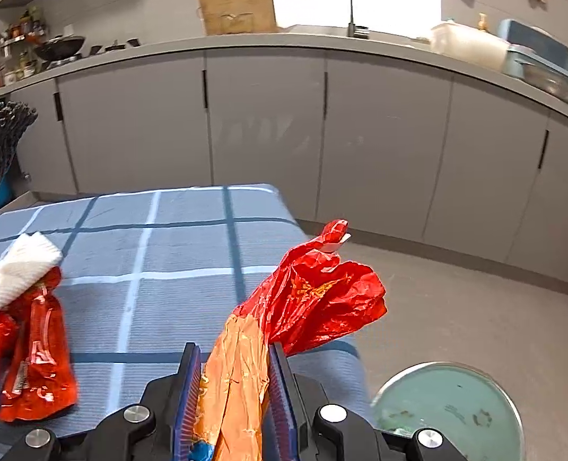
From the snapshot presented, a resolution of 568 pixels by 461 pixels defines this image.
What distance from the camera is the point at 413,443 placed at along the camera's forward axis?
62 mm

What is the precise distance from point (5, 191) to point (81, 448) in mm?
2176

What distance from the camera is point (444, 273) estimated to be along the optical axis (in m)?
1.184

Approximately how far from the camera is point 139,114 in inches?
47.92

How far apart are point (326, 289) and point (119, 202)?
0.415 meters

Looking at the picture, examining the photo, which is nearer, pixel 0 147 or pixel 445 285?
pixel 0 147

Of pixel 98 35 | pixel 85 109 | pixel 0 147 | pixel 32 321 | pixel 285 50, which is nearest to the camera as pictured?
pixel 0 147

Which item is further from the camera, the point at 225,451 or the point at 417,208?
the point at 417,208

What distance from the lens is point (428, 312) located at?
100.1 cm

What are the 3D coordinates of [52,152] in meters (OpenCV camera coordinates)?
(-1.206, -0.467, 1.408)

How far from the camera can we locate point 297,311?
13.1 cm

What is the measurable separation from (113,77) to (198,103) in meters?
0.416

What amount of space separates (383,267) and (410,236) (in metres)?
0.167

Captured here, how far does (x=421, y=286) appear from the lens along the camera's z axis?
111.6 cm

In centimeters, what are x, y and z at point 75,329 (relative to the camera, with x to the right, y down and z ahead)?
(-18.4, 8.5, 23.9)

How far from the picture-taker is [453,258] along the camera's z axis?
1204 millimetres

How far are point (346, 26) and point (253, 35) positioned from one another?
648 mm

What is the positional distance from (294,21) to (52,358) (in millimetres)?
1683

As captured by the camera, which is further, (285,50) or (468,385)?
(285,50)

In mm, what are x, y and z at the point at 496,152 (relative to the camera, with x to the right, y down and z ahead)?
(757, -294, 962)

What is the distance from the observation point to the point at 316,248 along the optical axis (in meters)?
0.161

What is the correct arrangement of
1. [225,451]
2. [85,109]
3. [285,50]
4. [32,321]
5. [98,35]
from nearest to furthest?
[225,451]
[32,321]
[285,50]
[85,109]
[98,35]

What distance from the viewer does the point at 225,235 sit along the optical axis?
38.4cm
